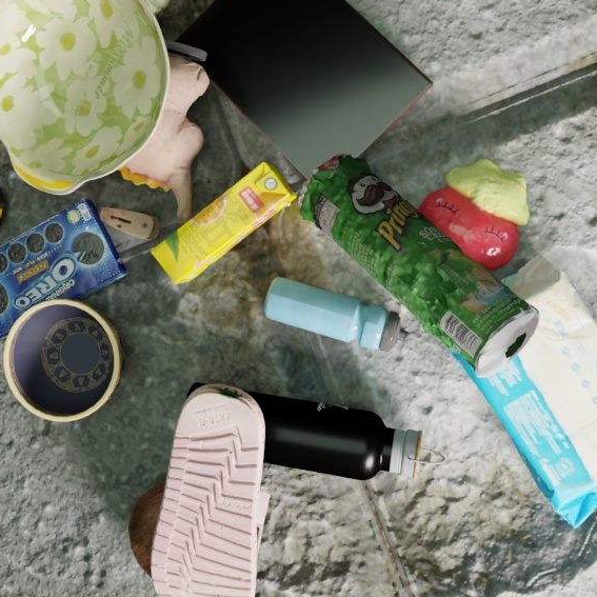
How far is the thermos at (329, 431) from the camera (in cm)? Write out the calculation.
Edges: (265, 424), (435, 454)
Real size across the view ~ 15.5 cm
Size in pixels = sqrt((435 - 265)**2 + (454 - 424)**2) = 173 px
Focal length ~ 970 px
Depth = focal length * real size / size in pixels = 970 * 15.5 / 173 = 86.9 cm
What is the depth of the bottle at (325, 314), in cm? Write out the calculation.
Edges: (266, 295), (403, 335)
Real size across the view ~ 12.9 cm
Size in pixels = sqrt((403 - 266)**2 + (335 - 295)**2) = 143 px
Depth = focal length * real size / size in pixels = 970 * 12.9 / 143 = 87.5 cm
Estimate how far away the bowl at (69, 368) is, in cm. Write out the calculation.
Edges: (62, 299), (62, 421)
Real size across the view ~ 11.6 cm
Size in pixels = 421 - 299 = 122 px
Depth = focal length * real size / size in pixels = 970 * 11.6 / 122 = 92.2 cm
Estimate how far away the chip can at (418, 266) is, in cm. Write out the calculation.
Edges: (314, 172), (517, 351)
Real size across the view ~ 22.7 cm
Size in pixels = sqrt((517 - 314)**2 + (351 - 172)**2) = 271 px
Depth = focal length * real size / size in pixels = 970 * 22.7 / 271 = 81.3 cm
